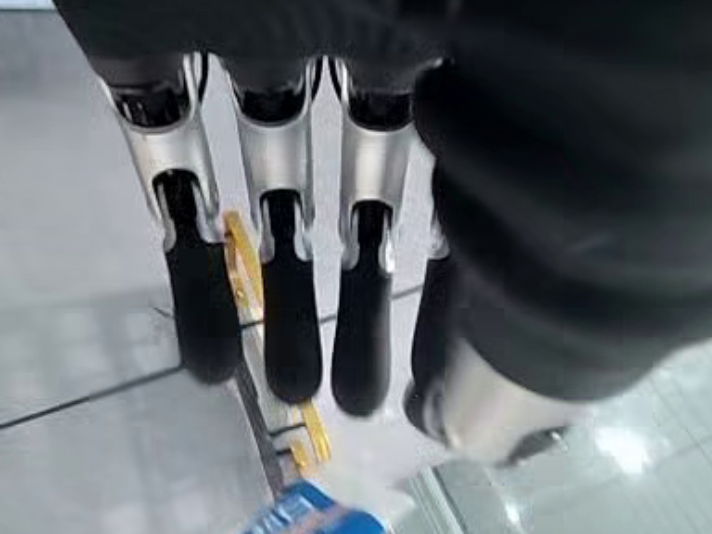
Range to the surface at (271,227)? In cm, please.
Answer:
I'd say 14.6 centimetres.
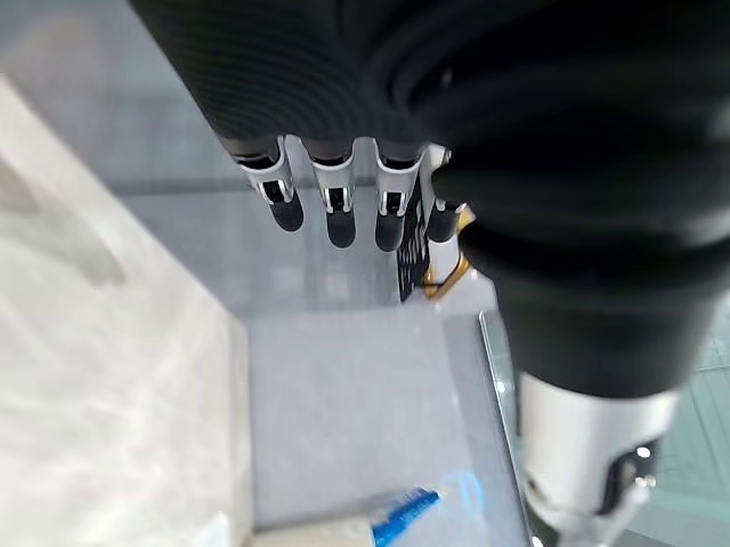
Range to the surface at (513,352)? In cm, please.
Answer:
I'd say 8.9 centimetres.
